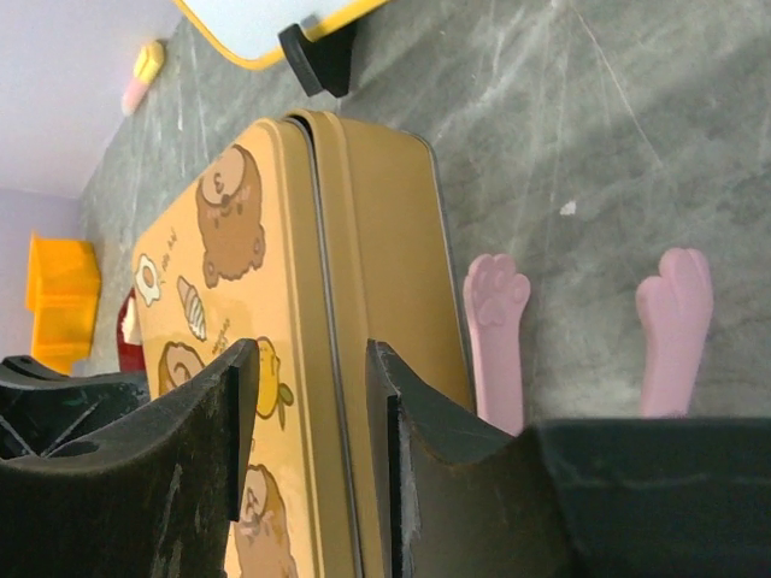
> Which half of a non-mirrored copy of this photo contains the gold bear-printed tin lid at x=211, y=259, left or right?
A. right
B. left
B
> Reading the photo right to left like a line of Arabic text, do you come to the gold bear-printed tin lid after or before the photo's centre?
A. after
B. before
A
